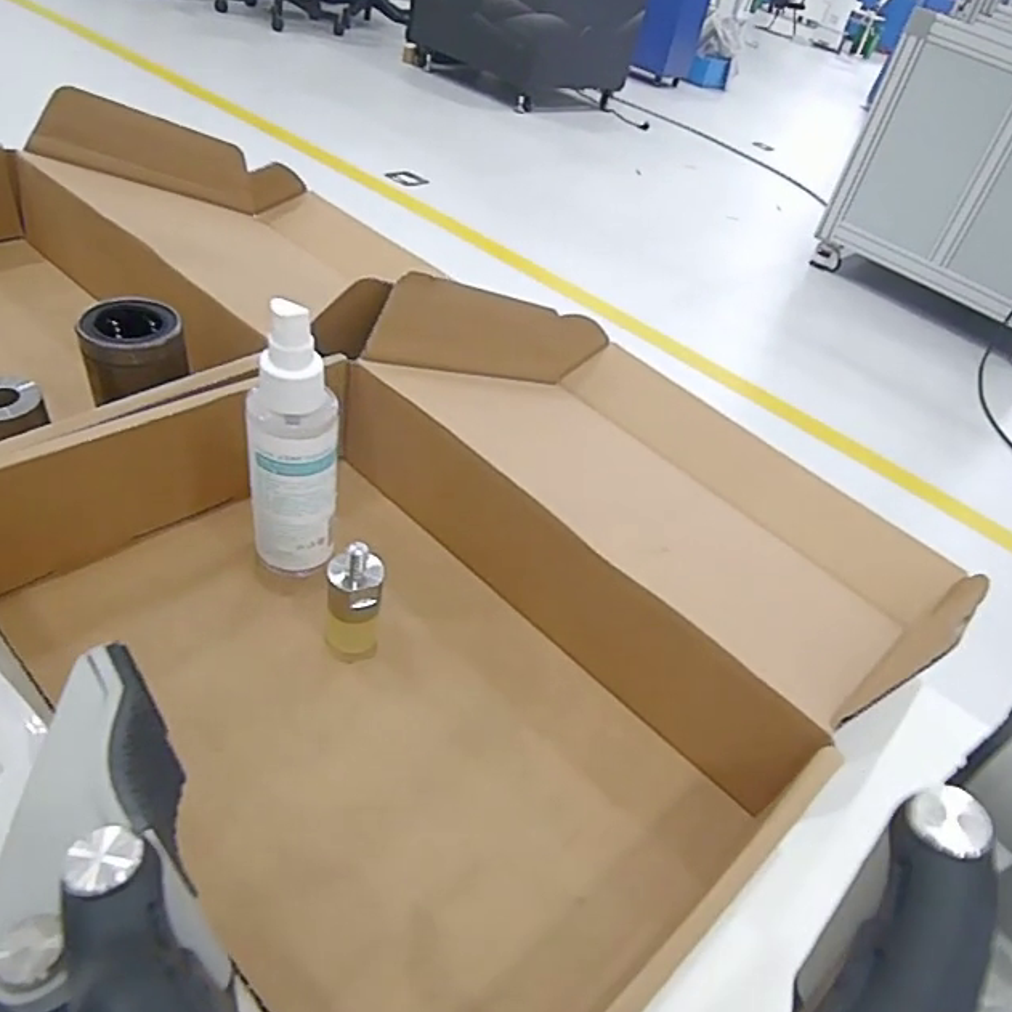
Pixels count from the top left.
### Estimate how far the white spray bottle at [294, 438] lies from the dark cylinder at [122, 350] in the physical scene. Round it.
about 13 cm

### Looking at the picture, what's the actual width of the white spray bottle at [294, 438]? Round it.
about 4 cm

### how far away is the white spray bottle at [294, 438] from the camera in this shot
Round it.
about 33 cm

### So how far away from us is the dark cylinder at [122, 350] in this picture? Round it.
about 38 cm

